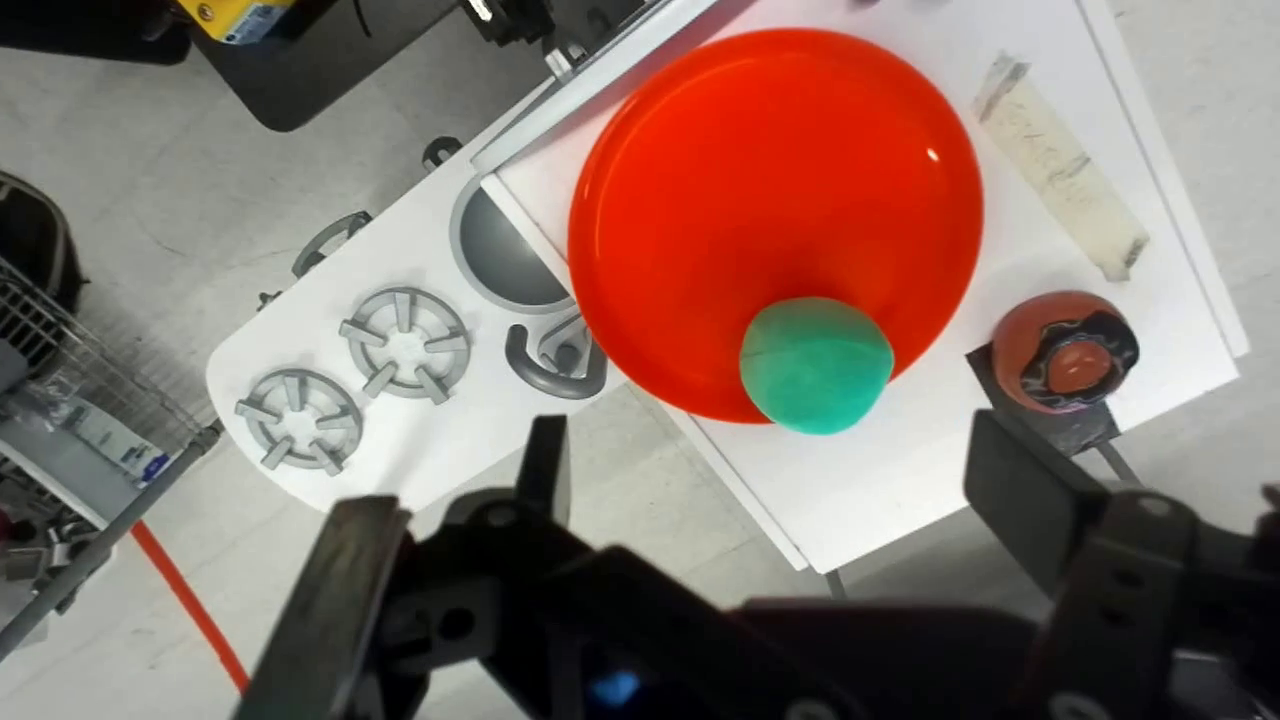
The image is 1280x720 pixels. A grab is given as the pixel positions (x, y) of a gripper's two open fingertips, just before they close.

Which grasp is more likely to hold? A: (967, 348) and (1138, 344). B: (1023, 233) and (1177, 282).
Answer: A

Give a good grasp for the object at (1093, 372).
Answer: [[982, 398], [1124, 284]]

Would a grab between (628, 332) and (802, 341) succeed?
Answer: No

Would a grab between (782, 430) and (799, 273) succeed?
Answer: Yes

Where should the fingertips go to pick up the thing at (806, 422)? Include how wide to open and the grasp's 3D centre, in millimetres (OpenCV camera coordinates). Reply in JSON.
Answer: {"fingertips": [[725, 354], [897, 362]], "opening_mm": 81, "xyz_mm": [81, 0, 343]}

